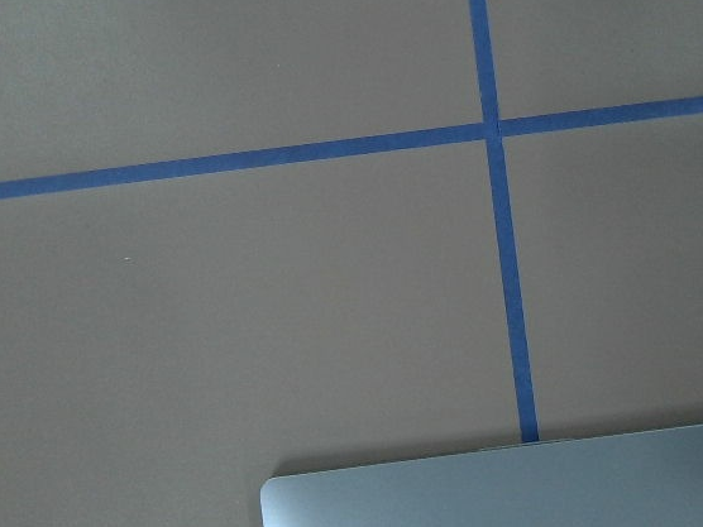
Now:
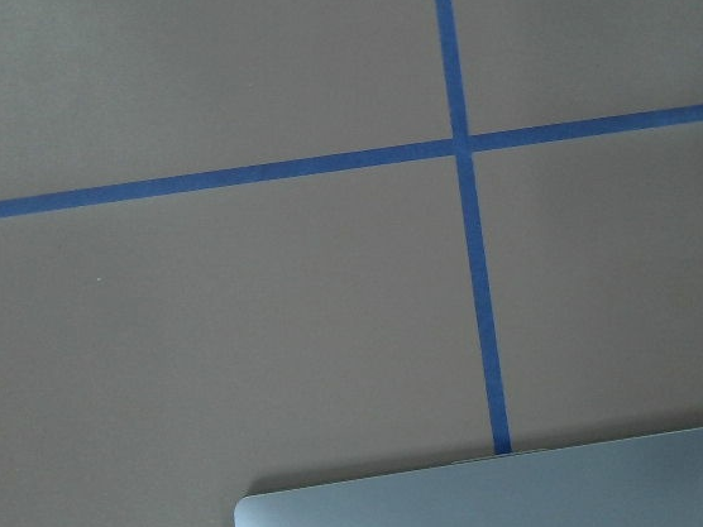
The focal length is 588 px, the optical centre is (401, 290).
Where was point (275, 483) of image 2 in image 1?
[300, 466]
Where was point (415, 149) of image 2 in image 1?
[445, 133]
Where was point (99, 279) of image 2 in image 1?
[128, 260]
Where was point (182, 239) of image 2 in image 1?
[211, 221]
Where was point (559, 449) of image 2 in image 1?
[587, 438]
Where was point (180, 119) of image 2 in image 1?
[210, 100]
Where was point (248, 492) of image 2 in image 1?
[275, 473]
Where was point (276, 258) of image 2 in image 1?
[304, 241]
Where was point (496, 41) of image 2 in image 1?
[529, 23]
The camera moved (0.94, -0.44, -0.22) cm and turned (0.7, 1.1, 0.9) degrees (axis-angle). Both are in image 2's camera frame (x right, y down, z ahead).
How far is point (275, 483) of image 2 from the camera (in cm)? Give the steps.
In image 1: (300, 466)
Lens distortion: small
Without the rotation = (300, 466) rotated by (-0.7, -1.1, -0.9) degrees = (291, 476)
Disparity in x = 291 - 275 = 16 px
Pixels from centre = 291 - 401 = -110 px
Depth = (focal length · move right - pixels from centre · move ahead) / disparity = (588 · 0.94 - (-110) · (-0.22)) / 16 = (552.72 - 24.2) / 16 = 528.52 / 16 = 33.0 cm
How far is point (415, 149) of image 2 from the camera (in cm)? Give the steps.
In image 1: (445, 133)
Lens distortion: small
Without the rotation = (445, 133) rotated by (-0.7, -1.1, -0.9) degrees = (431, 140)
Disparity in x = 431 - 415 = 16 px
Pixels from centre = 431 - 401 = 30 px
Depth = (focal length · move right - pixels from centre · move ahead) / disparity = (588 · 0.94 - 30 · (-0.22)) / 16 = (552.72 - (-6.6)) / 16 = 559.32 / 16 = 35.0 cm
